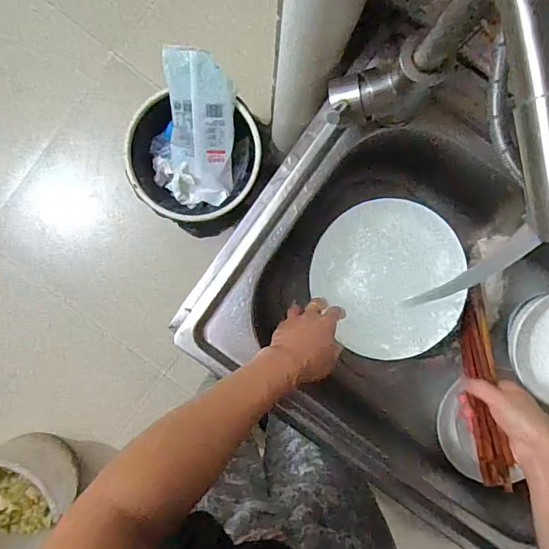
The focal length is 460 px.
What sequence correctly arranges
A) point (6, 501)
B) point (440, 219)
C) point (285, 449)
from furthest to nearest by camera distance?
point (6, 501) → point (285, 449) → point (440, 219)

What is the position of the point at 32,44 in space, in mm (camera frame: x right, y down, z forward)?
(-601, -570, 1131)

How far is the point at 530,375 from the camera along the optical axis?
21.64 inches

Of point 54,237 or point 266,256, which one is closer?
point 266,256

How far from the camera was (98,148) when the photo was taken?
44.83 inches

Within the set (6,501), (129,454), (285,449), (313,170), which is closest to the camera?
(129,454)

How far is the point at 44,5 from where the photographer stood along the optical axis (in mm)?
1095

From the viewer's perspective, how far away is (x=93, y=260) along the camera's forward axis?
1202mm

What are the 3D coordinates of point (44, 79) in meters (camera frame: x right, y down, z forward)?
(-0.587, -0.497, 1.163)

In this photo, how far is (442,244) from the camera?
546 mm

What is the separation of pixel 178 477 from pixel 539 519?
32.5 cm

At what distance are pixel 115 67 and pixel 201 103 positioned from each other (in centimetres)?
47.9

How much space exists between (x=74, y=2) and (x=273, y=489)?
45.92 inches

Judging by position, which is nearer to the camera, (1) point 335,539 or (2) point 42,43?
(1) point 335,539

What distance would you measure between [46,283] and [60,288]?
39mm

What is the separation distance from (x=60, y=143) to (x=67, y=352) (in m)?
0.551

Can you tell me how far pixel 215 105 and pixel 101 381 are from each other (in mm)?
830

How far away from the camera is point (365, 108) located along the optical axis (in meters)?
0.401

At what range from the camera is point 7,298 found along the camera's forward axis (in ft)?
3.897

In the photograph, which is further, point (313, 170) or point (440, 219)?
point (440, 219)

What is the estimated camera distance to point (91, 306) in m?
1.229

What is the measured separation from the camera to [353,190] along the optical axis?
24.38 inches

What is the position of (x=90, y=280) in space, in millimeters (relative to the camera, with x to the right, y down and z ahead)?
(-491, 16, 1215)
